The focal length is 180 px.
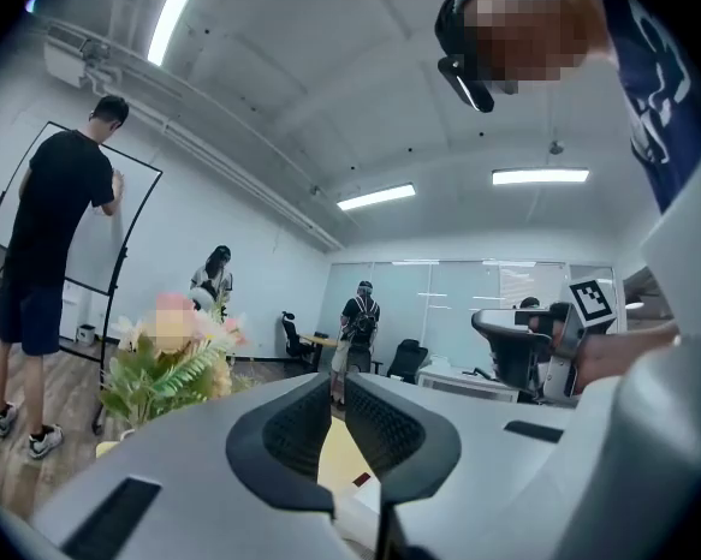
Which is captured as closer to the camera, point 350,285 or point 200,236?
point 200,236

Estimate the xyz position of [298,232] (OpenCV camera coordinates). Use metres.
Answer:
(-1.117, -1.042, 3.795)

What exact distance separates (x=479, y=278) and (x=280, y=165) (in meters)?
4.04

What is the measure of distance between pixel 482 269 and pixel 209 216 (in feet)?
14.38

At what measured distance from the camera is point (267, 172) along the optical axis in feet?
9.74

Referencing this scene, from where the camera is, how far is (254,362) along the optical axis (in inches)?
112.65

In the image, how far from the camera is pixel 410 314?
298.4 centimetres

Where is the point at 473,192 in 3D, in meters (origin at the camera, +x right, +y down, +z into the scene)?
(2.312, -1.650, 2.911)

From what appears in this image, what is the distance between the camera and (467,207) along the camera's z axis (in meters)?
2.96

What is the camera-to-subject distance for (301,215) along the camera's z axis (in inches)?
122.54

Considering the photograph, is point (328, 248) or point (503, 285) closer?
point (503, 285)

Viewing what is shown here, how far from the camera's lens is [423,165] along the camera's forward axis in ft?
8.57

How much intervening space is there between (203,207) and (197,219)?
21.7cm

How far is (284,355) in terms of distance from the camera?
347.1 cm

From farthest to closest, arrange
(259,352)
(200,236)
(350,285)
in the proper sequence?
(350,285), (259,352), (200,236)

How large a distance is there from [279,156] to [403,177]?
7.527 ft

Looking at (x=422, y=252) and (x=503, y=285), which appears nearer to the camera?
(x=503, y=285)

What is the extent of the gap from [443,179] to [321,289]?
339.5 centimetres

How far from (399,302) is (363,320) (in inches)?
52.41

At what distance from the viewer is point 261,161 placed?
2.84 metres

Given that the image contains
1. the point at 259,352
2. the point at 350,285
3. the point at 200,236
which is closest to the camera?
the point at 200,236

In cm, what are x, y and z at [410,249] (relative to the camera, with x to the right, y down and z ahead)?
(114.5, -58.8, 336.9)

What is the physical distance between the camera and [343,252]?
426.3cm
